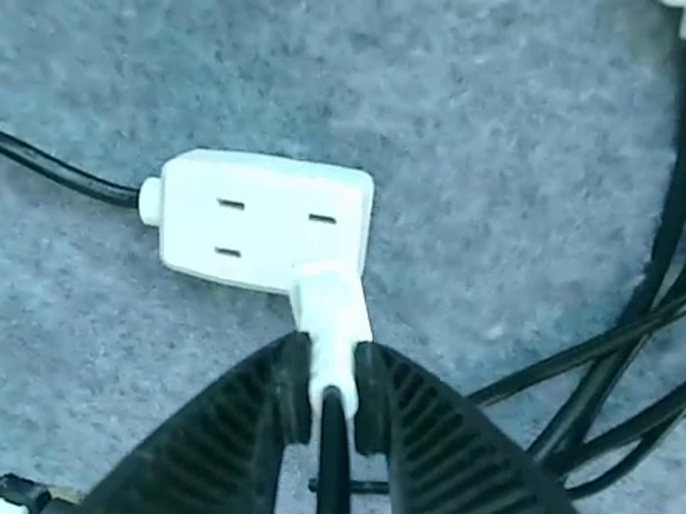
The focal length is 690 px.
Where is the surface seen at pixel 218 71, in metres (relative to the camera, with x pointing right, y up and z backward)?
(-0.030, 0.045, -0.170)

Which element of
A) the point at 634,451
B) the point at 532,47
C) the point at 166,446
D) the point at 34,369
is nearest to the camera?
the point at 166,446

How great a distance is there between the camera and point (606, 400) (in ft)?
0.61

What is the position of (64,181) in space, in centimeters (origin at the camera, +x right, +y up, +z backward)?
(-7.1, 1.9, -18.2)

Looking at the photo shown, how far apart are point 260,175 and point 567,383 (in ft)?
0.32

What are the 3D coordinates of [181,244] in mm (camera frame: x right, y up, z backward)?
(-38, 3, -168)

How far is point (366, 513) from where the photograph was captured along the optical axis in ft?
0.68

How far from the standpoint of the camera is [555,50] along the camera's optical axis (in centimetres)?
15.7

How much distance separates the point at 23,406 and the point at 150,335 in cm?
4.8

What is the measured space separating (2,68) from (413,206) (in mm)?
108

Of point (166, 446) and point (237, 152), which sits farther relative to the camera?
point (237, 152)

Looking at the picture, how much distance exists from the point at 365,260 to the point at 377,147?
30mm

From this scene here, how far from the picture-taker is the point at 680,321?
0.18 m

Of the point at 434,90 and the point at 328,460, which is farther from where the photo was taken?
the point at 434,90

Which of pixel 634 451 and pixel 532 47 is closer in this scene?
pixel 532 47

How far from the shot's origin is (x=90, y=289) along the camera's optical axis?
0.643ft

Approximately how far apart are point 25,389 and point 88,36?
10.4 centimetres

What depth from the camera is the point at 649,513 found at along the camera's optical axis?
196 mm

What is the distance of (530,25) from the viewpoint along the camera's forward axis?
156mm

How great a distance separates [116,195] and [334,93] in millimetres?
62

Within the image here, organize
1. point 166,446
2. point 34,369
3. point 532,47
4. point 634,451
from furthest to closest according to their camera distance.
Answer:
point 34,369, point 634,451, point 532,47, point 166,446

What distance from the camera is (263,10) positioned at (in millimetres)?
163

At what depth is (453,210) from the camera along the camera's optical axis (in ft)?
0.57
